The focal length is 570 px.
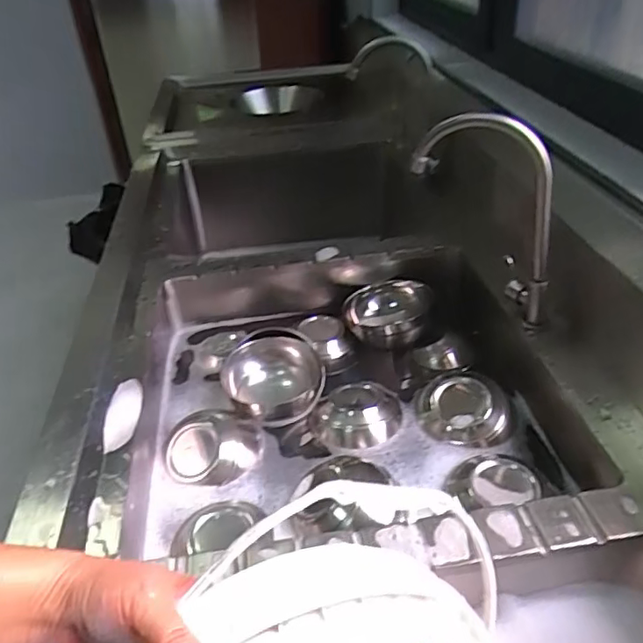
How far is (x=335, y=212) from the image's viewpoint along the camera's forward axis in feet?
5.783

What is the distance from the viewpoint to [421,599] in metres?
0.346

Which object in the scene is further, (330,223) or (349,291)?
(330,223)

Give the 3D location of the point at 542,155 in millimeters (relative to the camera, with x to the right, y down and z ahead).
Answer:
(246, -185, 637)

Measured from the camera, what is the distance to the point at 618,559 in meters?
0.552

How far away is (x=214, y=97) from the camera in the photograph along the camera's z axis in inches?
84.12

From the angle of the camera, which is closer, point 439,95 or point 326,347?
point 326,347

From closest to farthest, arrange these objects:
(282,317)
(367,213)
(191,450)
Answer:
1. (191,450)
2. (282,317)
3. (367,213)

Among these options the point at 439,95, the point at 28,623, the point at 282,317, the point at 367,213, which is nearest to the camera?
the point at 28,623

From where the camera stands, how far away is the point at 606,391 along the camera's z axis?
853 millimetres

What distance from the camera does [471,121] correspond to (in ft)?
2.119

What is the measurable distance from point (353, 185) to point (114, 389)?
43.37 inches

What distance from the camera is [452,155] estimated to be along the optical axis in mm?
1158

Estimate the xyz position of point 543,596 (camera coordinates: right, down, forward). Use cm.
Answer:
(22.3, 27.6, 57.9)

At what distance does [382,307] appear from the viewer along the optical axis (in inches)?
39.16

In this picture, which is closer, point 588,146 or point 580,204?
point 580,204

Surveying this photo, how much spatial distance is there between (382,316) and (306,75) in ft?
4.185

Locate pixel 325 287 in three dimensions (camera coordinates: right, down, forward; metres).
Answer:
(0.008, -0.062, 1.033)

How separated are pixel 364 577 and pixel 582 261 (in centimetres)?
58.9

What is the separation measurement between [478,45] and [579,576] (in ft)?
3.421

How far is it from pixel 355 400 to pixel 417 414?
0.090 m

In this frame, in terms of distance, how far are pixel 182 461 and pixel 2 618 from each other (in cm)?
43.4

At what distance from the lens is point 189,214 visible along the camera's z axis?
1502 mm
